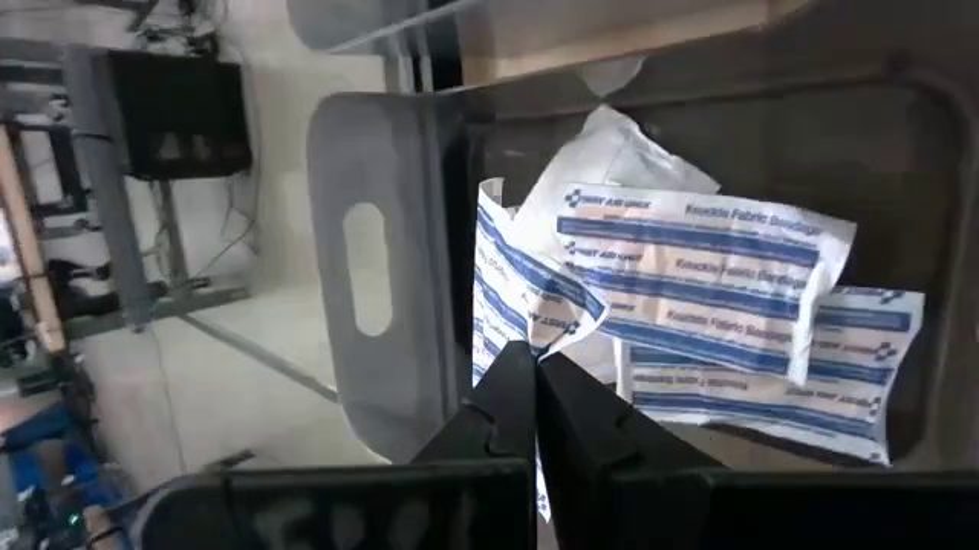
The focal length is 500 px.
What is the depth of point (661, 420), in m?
0.182
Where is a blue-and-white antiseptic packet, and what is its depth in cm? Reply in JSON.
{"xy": [712, 266], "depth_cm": 15.7}
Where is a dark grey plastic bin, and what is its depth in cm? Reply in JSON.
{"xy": [817, 106], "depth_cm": 14.3}
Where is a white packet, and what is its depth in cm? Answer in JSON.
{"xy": [828, 414], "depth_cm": 15.5}
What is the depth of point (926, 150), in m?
0.129
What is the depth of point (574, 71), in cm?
18.8
